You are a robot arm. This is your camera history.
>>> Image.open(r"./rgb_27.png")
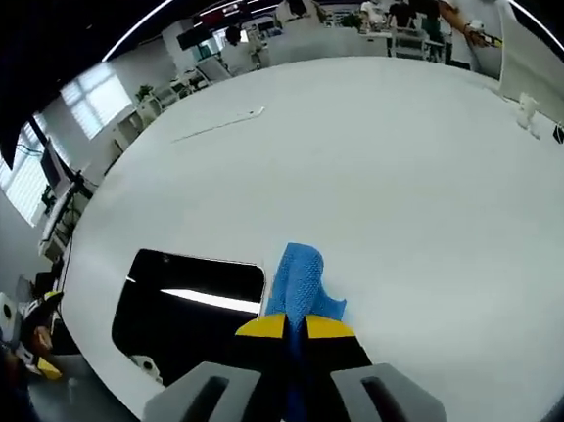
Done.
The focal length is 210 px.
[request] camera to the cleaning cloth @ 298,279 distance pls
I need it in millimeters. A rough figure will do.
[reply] 108 millimetres or so.
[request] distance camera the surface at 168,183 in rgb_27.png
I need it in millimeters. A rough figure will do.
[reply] Roughly 365 millimetres.
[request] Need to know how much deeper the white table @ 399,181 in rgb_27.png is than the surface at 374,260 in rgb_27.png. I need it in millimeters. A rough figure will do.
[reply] Looks like 51 millimetres.
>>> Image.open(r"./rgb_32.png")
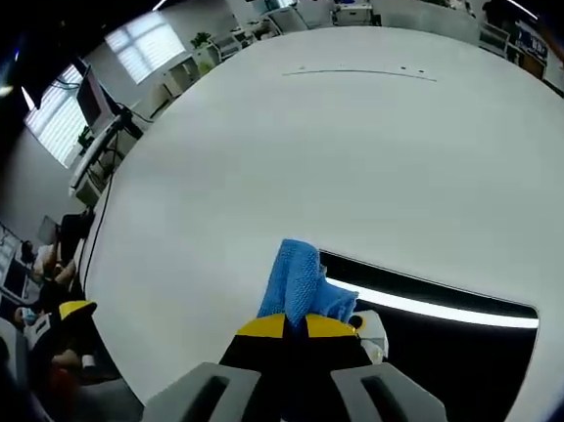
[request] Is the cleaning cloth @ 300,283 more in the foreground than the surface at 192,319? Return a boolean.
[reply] True
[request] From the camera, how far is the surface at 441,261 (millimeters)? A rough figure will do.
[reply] Roughly 112 millimetres.
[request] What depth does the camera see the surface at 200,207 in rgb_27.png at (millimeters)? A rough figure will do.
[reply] The surface at 200,207 in rgb_27.png sits about 287 millimetres away.
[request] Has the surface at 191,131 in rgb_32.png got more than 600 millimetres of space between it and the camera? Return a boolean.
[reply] False
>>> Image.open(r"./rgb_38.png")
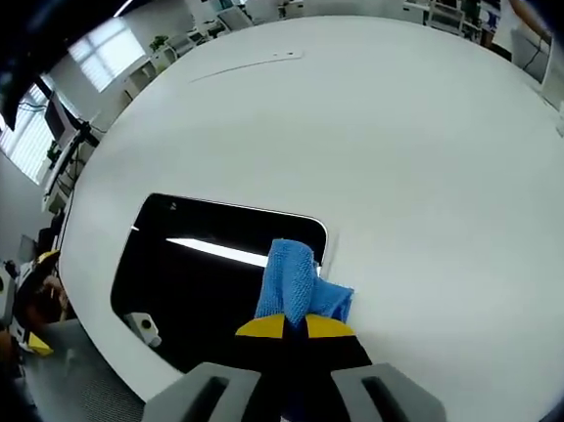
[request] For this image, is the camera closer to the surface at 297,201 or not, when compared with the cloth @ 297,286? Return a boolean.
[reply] False
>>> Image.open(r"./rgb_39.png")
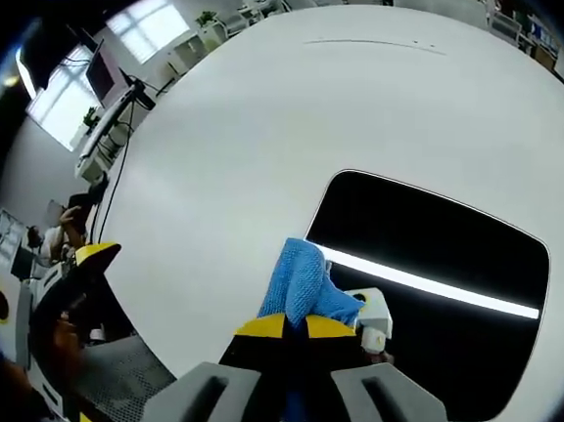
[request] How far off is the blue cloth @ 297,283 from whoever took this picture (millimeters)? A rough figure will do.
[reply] It's about 110 millimetres away.
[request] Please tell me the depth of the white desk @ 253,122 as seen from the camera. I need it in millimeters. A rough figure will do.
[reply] 252 millimetres.
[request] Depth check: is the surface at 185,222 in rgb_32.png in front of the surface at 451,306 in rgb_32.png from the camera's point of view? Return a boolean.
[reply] False
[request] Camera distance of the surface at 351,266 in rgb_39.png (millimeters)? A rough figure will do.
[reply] Its depth is about 132 millimetres.
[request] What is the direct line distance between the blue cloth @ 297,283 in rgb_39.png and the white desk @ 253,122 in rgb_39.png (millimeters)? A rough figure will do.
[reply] It's about 217 millimetres.
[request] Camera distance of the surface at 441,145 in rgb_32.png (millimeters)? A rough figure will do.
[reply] Estimated at 163 millimetres.
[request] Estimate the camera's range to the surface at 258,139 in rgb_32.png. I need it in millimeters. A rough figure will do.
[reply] Roughly 253 millimetres from the viewpoint.
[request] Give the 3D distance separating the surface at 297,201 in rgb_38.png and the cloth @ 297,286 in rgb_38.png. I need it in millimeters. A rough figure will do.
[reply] Around 85 millimetres.
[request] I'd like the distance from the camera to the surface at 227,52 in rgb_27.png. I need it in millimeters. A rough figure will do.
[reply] About 1717 millimetres.
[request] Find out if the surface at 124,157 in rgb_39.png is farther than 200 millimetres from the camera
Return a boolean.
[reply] True
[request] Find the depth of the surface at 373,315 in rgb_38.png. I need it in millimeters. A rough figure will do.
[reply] Estimated at 118 millimetres.
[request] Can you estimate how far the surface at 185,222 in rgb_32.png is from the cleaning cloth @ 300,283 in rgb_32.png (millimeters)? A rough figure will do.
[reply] About 164 millimetres.
